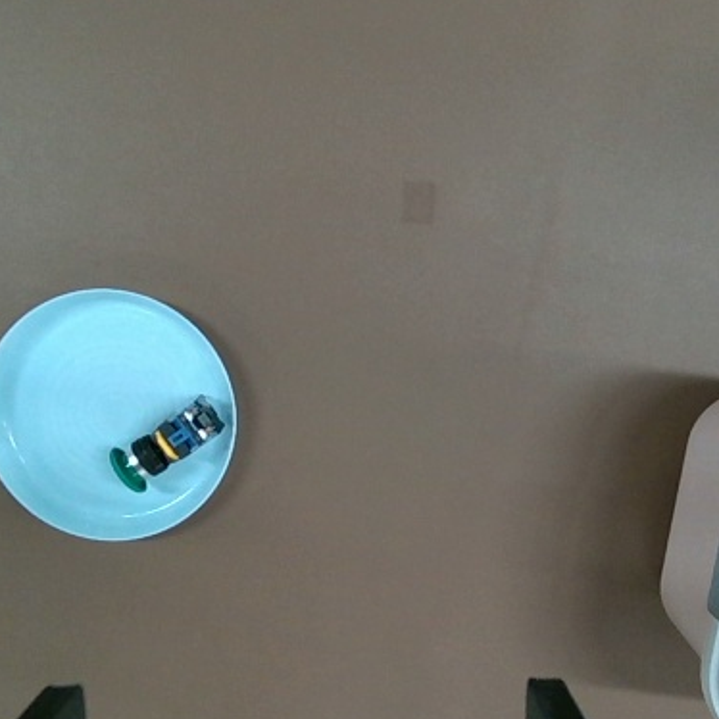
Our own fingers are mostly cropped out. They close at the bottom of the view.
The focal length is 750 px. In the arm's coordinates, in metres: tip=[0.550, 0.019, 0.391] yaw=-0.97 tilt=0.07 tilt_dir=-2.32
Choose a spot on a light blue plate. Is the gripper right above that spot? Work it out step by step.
Light blue plate: pixel (102, 364)
Going straight down, the gripper lands at: (335, 410)
Gap right in the image ~ -0.169 m
Gap up in the image ~ 0.038 m
Image right, in the arm's axes = (cos(yaw), sin(yaw)) = (cos(-0.97), sin(-0.97)) = (0.565, -0.825)
Image up, in the arm's axes = (-sin(yaw), cos(yaw)) = (0.825, 0.565)
Move = gap right * image right + gap up * image up = -0.169 * (0.565, -0.825) + 0.038 * (0.825, 0.565) = (-0.064, 0.161) m
Goal = tip + move = (0.550, 0.019) + (-0.064, 0.161) = (0.486, 0.180) m
Length of the move = sqrt((-0.064)**2 + 0.161**2) = 0.173 m
Lined up (within 0.02 m)? 0.173 >= 0.02, so no
